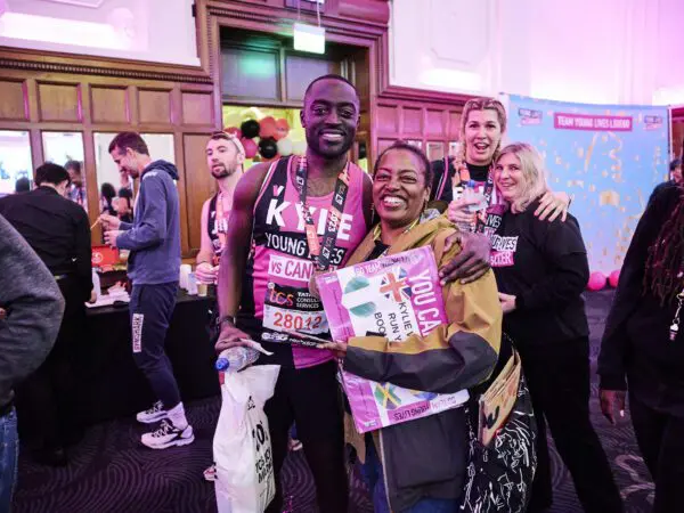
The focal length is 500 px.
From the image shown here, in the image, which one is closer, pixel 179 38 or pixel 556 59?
pixel 179 38

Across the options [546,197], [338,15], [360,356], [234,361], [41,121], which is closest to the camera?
[360,356]

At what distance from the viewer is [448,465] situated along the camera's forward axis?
127cm

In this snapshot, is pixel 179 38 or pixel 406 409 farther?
pixel 179 38

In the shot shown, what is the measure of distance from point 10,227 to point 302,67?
5626 millimetres

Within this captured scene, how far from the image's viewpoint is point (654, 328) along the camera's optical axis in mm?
1421

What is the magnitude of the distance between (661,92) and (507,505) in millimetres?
9277

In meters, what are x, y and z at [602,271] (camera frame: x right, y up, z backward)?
(3.66, -0.22, -6.97)

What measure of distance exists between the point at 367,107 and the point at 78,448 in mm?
4874

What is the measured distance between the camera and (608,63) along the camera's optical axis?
8.12m

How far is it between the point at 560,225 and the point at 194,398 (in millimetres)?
2804

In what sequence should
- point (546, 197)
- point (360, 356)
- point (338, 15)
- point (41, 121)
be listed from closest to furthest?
point (360, 356)
point (546, 197)
point (41, 121)
point (338, 15)

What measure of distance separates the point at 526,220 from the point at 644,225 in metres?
0.47

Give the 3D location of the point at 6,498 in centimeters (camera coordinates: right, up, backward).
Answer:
(-75, -54, -112)

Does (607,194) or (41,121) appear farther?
(607,194)

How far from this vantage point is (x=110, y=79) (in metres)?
4.76

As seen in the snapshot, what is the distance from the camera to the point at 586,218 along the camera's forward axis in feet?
22.4

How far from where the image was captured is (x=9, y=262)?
104 centimetres

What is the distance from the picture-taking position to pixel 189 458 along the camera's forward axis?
2.83m

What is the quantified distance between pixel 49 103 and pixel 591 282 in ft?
22.0

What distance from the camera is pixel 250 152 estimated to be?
20.8 ft

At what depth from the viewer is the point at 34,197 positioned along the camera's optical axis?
284 cm

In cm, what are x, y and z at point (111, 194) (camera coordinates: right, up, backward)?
(-227, 61, -493)
